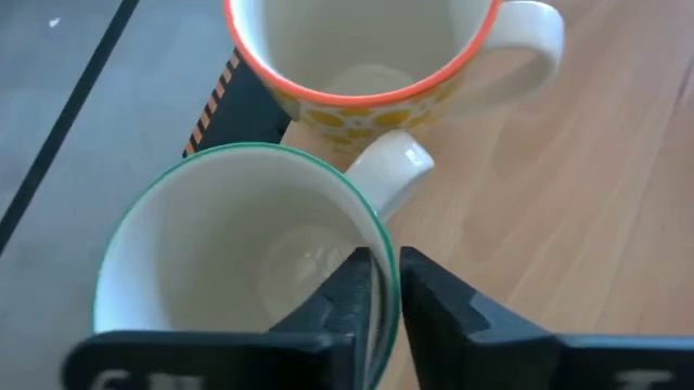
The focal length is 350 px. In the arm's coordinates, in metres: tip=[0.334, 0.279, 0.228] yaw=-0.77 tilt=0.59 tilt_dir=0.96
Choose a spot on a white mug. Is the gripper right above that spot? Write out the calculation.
White mug: pixel (240, 231)
Spot straight below the gripper: (382, 259)
Offset right in the image ≈ -0.053 m
Offset up in the image ≈ 0.011 m
Image right, in the arm's axes = (cos(yaw), sin(yaw)) = (cos(-0.77), sin(-0.77)) = (0.718, -0.696)
Image up, in the arm's axes = (-sin(yaw), cos(yaw)) = (0.696, 0.718)
Move = offset right · image right + offset up · image up = -0.053 · (0.718, -0.696) + 0.011 · (0.696, 0.718) = (-0.030, 0.045) m
Goal = tip + move = (0.334, 0.279) + (-0.030, 0.045) = (0.304, 0.324) m
Length of the move = √((-0.030)² + 0.045²) = 0.054 m
Lined up (within 0.02 m)? 0.054 ≥ 0.02, so no
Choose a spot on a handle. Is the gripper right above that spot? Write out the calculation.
Handle: pixel (528, 25)
Spot straight below the gripper: (382, 259)
Offset right in the image ≈ 0.047 m
Offset up in the image ≈ 0.072 m
Image right, in the arm's axes = (cos(yaw), sin(yaw)) = (cos(-0.77), sin(-0.77)) = (0.718, -0.696)
Image up, in the arm's axes = (-sin(yaw), cos(yaw)) = (0.696, 0.718)
Move = offset right · image right + offset up · image up = 0.047 · (0.718, -0.696) + 0.072 · (0.696, 0.718) = (0.084, 0.019) m
Goal = tip + move = (0.334, 0.279) + (0.084, 0.019) = (0.418, 0.298) m
Length of the move = √(0.084² + 0.019²) = 0.086 m
Lined up (within 0.02 m)? 0.086 ≥ 0.02, so no
